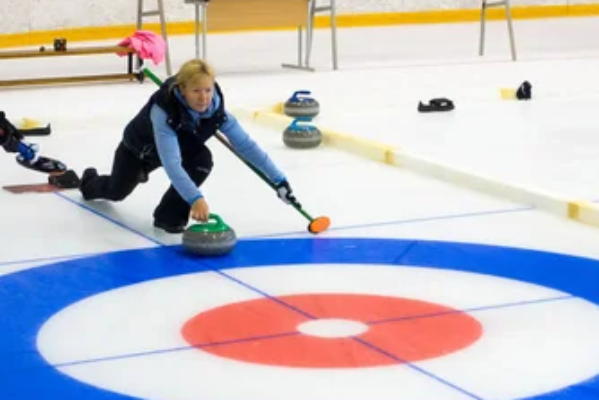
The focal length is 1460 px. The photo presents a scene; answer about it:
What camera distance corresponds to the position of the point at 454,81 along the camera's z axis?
11.9 metres

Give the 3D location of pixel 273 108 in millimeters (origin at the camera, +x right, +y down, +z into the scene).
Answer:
(-177, -624, 9995)

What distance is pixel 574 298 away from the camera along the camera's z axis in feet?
17.2

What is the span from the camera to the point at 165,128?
6.06 meters

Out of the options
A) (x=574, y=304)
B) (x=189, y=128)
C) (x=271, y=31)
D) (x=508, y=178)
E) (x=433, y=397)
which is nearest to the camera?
(x=433, y=397)

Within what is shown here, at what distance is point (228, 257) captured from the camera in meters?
5.89

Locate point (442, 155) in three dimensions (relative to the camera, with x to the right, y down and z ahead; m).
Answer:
(0.81, -0.26, 8.30)

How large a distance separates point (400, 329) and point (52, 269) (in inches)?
61.2

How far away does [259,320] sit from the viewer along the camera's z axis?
4981mm

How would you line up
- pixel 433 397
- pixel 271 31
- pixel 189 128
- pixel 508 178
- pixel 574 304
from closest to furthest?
pixel 433 397
pixel 574 304
pixel 189 128
pixel 508 178
pixel 271 31

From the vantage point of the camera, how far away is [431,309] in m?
5.11

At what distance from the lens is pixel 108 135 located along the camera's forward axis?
9.09 metres

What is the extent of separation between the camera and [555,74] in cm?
1235

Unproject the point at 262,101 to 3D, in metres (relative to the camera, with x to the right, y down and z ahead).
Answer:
(-0.26, -0.70, 10.46)

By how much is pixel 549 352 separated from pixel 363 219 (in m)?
2.13

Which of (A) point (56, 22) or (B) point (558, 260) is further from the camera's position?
(A) point (56, 22)

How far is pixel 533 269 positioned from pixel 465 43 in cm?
966

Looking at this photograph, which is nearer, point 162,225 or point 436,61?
point 162,225

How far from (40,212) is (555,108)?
465 centimetres

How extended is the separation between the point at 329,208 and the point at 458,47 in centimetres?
814

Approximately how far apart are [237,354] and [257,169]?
161 cm

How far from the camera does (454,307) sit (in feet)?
16.9

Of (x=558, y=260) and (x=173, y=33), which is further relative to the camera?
(x=173, y=33)
